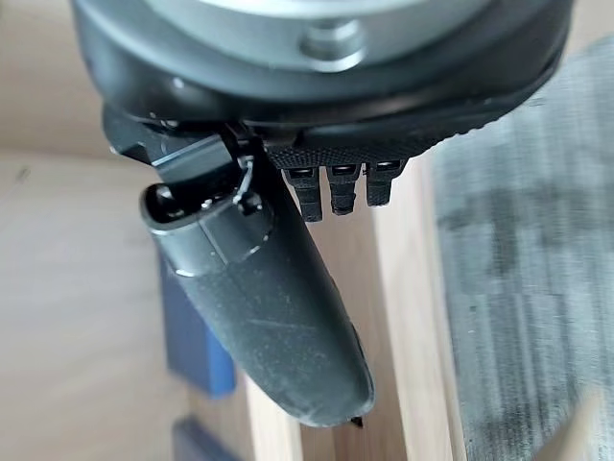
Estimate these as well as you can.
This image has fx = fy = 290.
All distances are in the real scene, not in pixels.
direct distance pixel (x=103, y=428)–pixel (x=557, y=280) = 32.4 in
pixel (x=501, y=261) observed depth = 22.5 in
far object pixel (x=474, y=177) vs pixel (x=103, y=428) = pixel (x=474, y=177)
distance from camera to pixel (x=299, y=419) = 3.7 in
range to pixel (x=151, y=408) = 21.6 in
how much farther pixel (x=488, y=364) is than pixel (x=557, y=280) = 3.7 in
